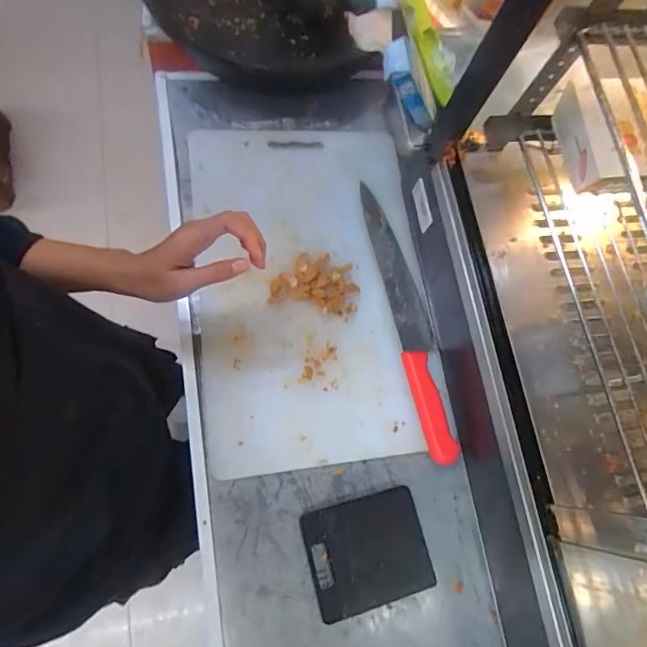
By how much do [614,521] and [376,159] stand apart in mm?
500

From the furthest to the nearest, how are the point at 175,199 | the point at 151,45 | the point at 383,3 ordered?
the point at 151,45 → the point at 175,199 → the point at 383,3

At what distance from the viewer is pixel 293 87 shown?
2.016 feet

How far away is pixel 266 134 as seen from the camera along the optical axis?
2.041 ft

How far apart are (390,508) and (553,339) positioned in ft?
1.001

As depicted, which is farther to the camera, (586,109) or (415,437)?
(415,437)

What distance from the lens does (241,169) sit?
23.80 inches

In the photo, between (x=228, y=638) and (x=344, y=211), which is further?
(x=344, y=211)

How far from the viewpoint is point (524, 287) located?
52.9 cm

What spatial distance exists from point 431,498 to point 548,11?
478 mm

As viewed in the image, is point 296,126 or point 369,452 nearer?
point 369,452

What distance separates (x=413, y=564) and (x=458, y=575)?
0.067m

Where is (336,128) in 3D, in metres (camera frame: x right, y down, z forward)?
(0.018, -0.269, 0.647)

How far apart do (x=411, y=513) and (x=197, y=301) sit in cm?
32.7

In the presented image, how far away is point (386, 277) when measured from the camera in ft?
1.936

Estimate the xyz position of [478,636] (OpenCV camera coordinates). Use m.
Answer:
(0.167, 0.335, 0.502)

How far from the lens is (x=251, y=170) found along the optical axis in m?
0.608

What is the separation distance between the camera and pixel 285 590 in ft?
1.553

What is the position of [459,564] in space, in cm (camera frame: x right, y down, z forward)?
(15.1, 26.6, 51.7)

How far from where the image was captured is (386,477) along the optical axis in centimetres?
52.7

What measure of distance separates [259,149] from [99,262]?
0.986ft

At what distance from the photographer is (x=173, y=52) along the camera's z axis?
0.642m

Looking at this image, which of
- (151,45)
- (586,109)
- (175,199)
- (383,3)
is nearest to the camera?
(586,109)
